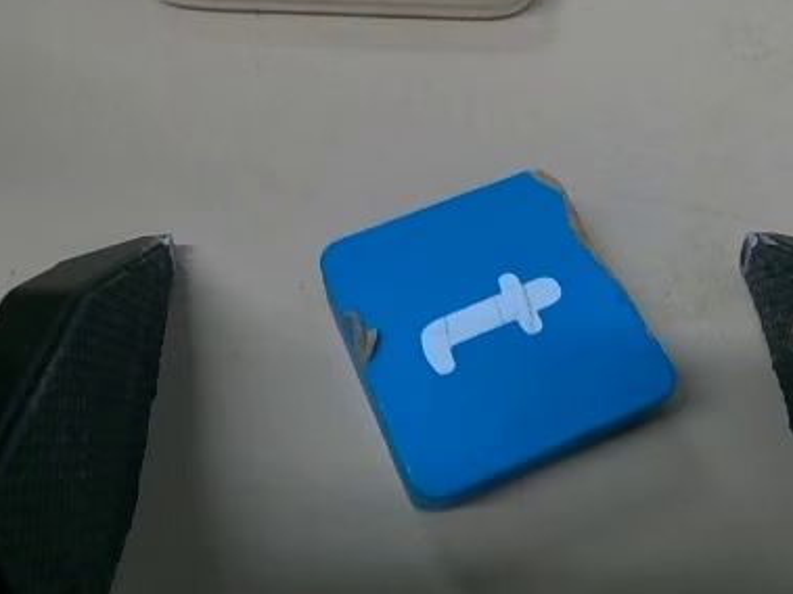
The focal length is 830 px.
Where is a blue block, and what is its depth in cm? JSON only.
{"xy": [503, 350], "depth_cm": 9.0}
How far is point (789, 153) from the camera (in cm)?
10.8
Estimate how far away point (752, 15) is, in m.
0.120
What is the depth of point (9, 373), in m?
0.066
